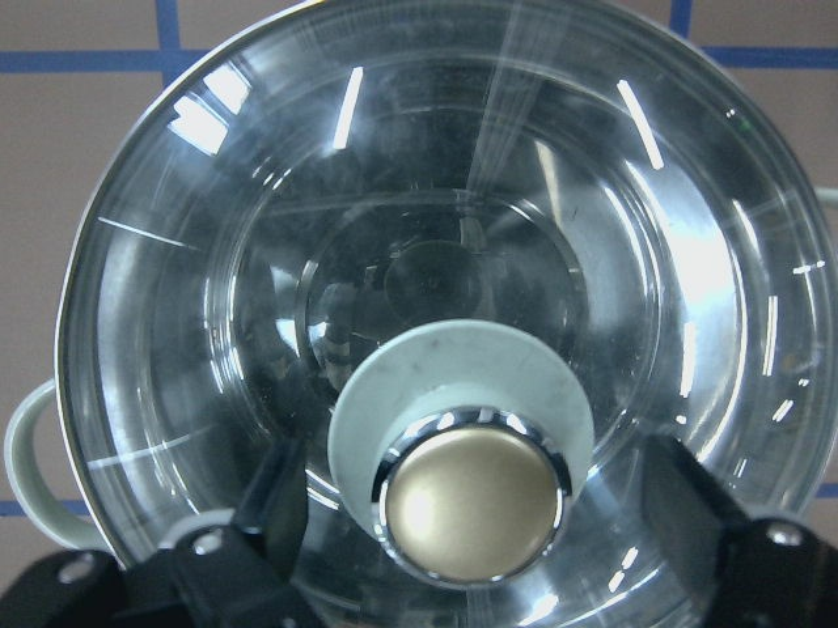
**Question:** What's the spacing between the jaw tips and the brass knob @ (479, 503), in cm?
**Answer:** 2.3 cm

